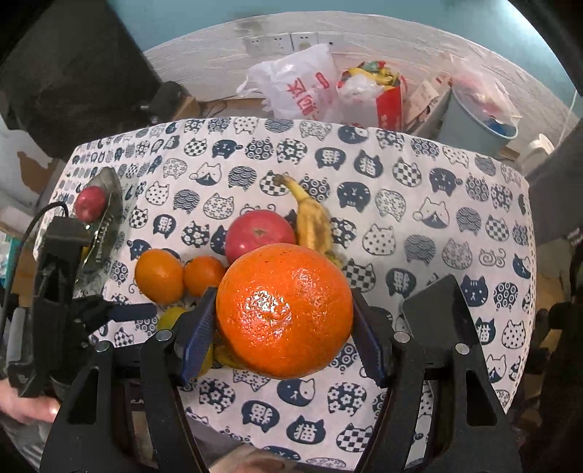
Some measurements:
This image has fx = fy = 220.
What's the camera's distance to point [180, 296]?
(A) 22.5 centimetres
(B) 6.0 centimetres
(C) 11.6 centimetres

A

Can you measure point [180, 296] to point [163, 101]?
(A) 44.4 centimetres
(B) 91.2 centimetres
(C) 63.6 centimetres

B

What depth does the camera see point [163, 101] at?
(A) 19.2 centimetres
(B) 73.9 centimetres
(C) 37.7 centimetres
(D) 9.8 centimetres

B

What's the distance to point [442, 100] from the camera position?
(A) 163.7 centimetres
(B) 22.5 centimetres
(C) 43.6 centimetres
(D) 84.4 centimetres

C

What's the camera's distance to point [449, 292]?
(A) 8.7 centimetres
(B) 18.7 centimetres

B

